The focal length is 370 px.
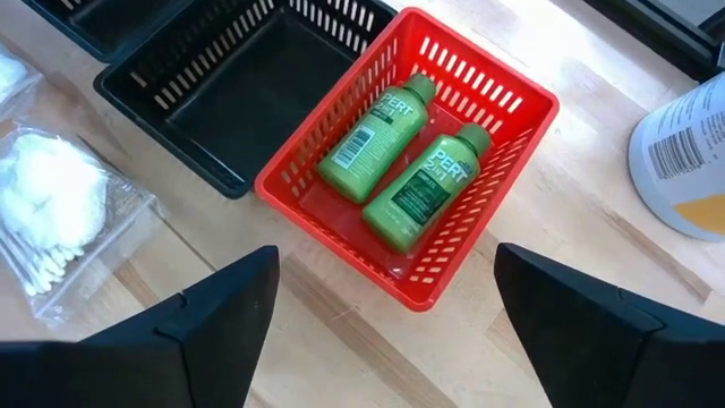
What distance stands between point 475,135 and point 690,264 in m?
0.179

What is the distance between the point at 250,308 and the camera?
0.084 metres

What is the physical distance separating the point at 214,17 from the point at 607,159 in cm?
30.0

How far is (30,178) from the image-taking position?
213mm

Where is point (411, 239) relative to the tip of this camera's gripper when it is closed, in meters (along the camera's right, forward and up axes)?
(0.021, 0.117, -0.004)

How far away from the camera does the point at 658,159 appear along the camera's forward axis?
0.802ft

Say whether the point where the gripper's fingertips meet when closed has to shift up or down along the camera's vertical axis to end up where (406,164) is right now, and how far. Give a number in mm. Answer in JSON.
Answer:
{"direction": "up", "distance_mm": 45}

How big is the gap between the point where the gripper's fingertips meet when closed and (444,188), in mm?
132

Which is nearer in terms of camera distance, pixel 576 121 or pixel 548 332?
pixel 548 332

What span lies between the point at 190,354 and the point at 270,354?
18.4 centimetres

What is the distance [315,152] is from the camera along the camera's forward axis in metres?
0.231

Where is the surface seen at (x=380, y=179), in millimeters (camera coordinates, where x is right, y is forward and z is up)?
(14, 252, 16)

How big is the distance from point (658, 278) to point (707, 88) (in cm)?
12.5

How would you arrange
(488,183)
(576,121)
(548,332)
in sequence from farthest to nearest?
1. (576,121)
2. (488,183)
3. (548,332)

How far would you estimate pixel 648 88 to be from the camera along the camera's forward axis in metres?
0.292

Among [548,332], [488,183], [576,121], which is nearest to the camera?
[548,332]

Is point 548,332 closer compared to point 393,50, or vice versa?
point 548,332

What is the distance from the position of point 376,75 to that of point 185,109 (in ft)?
0.455

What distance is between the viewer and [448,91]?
0.262 metres

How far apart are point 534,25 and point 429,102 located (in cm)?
11.9

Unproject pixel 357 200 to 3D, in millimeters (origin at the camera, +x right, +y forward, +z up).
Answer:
(-1, 236, 2)

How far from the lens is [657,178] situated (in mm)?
248

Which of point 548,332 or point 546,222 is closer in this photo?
point 548,332

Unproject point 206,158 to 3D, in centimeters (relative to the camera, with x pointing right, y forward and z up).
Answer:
(-10.4, 25.3, 3.1)

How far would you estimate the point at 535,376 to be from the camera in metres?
0.234

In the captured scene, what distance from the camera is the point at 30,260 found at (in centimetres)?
22.2

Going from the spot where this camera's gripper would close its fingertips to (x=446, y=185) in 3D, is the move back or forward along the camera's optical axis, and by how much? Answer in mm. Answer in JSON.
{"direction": "forward", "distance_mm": 123}
